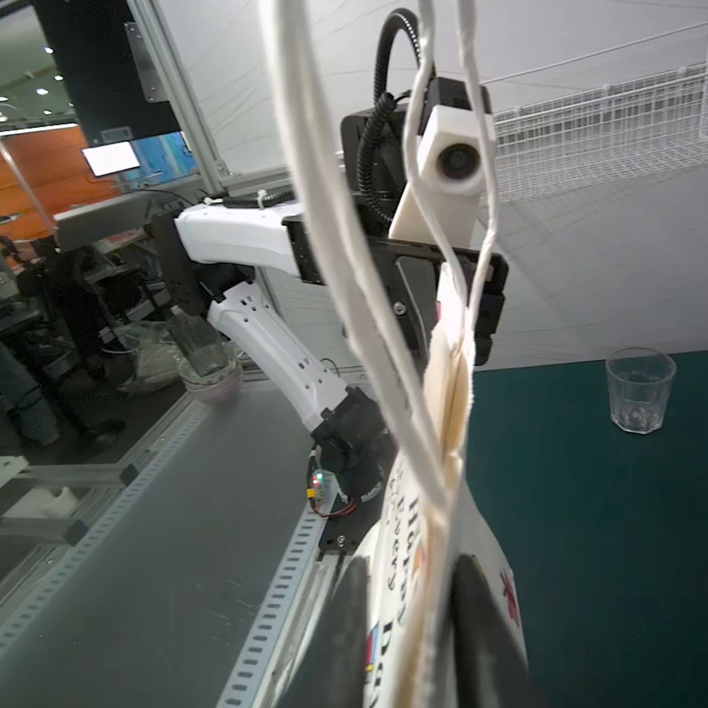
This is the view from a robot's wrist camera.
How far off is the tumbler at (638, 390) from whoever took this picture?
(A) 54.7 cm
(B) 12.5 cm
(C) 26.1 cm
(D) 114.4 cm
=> A
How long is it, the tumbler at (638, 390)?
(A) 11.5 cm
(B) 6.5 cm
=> A
